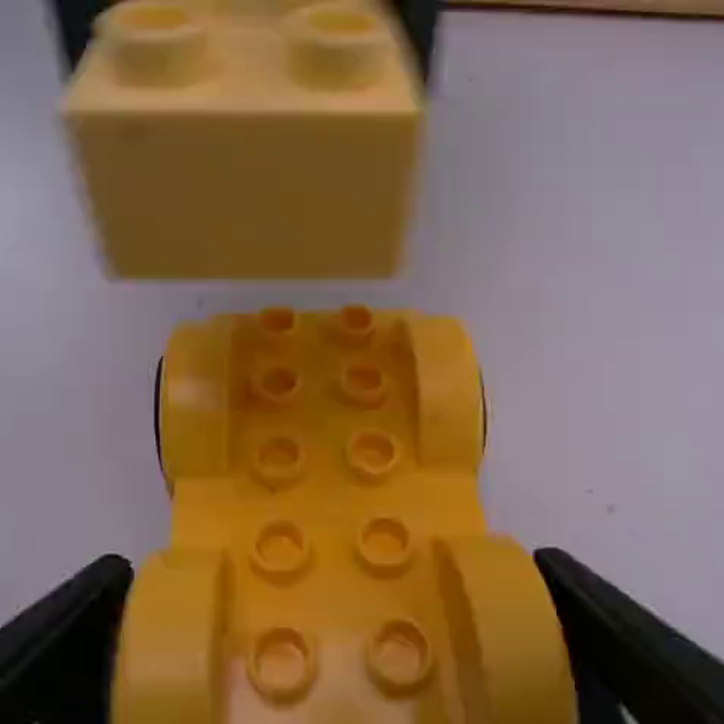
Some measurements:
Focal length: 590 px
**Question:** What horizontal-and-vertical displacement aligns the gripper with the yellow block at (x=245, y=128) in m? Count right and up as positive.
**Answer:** (-0.01, 0.07)

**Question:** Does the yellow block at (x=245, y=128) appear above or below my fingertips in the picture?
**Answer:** above

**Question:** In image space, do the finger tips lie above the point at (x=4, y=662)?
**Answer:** yes

